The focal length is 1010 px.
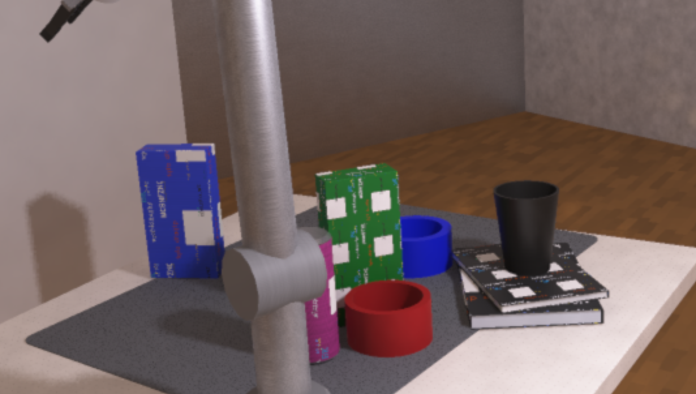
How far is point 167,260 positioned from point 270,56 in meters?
0.546

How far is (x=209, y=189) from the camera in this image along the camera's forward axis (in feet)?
4.110

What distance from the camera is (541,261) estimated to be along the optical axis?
115.6cm

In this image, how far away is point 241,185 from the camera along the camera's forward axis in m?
0.833

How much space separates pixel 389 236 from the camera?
111.3 centimetres

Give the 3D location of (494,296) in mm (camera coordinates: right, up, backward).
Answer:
(161, -109, -1111)

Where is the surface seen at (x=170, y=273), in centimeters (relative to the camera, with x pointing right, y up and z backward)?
(-22.8, -9.7, -129.7)

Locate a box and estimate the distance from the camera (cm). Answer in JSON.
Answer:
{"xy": [181, 210], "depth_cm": 126.7}

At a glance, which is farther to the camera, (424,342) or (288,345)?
(424,342)

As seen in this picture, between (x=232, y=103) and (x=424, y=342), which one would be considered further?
(x=424, y=342)

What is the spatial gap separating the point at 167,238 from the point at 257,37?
53.9 cm

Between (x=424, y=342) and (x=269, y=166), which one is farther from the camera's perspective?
(x=424, y=342)

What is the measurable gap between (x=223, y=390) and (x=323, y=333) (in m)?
0.115

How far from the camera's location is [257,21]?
79.6cm

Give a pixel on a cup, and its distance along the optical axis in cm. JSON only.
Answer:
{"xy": [527, 225], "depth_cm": 113.4}

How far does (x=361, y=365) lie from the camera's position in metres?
1.032

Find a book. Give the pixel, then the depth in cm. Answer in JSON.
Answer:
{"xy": [527, 288], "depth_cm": 112.6}

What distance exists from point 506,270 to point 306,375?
1.220ft

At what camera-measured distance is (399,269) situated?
1.128 meters

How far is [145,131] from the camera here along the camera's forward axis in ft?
5.412
